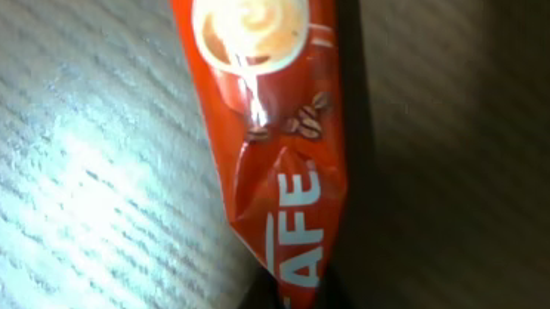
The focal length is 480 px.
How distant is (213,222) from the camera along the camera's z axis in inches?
3.82

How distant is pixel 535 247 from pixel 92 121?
0.091 meters

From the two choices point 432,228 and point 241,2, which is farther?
point 432,228

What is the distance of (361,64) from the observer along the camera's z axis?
0.291 ft

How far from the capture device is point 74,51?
3.55 inches

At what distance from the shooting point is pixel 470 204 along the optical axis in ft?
0.309

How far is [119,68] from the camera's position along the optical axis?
3.57 inches

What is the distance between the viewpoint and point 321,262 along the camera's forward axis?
3.18 inches

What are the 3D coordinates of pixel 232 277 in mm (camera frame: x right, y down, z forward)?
(-8, 25, 100)

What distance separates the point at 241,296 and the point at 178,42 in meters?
0.053

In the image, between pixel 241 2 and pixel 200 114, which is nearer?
pixel 241 2

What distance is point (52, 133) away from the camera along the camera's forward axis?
0.094m

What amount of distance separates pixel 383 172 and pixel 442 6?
0.108ft

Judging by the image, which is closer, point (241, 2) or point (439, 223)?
point (241, 2)

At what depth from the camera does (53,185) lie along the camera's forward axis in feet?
0.317

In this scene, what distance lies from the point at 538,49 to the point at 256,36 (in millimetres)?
54

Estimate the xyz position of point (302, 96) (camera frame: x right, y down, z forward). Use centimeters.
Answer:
(0.4, -0.9, 7.5)

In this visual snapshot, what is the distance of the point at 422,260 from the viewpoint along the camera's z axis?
97 millimetres

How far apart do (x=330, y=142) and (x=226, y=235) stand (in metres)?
0.032

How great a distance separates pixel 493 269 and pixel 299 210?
4.7 cm

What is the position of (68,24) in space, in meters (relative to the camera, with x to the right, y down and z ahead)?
(-0.038, -0.024, 0.089)
